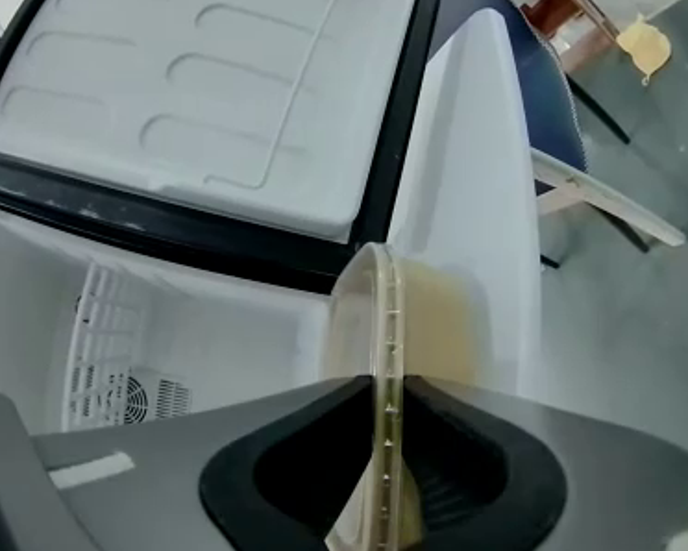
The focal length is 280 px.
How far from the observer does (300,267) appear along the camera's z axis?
0.753 ft

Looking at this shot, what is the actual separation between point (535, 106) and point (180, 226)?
0.535 meters

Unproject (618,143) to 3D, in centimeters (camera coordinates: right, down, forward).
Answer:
(85.2, -40.0, 56.2)

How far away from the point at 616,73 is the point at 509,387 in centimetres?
127.7

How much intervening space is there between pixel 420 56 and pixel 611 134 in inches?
32.53

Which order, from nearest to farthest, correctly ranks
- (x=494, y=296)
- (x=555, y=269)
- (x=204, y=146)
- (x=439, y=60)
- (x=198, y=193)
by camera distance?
(x=494, y=296)
(x=198, y=193)
(x=204, y=146)
(x=439, y=60)
(x=555, y=269)

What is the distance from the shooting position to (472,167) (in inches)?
7.24

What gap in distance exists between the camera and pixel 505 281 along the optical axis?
0.458 feet

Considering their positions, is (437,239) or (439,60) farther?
(439,60)

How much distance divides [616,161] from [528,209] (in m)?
0.899

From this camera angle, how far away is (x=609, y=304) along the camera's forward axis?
1.934 ft

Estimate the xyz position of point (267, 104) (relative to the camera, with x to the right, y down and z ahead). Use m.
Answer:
(-0.068, -0.140, 0.208)

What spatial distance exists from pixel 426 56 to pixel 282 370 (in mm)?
464

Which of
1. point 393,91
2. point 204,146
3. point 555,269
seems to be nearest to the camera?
point 204,146

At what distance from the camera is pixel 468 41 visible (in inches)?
8.22

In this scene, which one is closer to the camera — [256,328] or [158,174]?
[158,174]

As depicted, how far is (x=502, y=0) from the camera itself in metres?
0.327

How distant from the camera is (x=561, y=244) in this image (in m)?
0.747

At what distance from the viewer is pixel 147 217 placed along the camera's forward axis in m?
0.192

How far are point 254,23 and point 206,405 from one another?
0.487 metres

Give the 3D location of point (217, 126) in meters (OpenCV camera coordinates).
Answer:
(-0.105, -0.116, 0.201)

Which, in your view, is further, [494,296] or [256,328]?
[256,328]

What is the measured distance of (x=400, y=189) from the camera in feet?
0.922
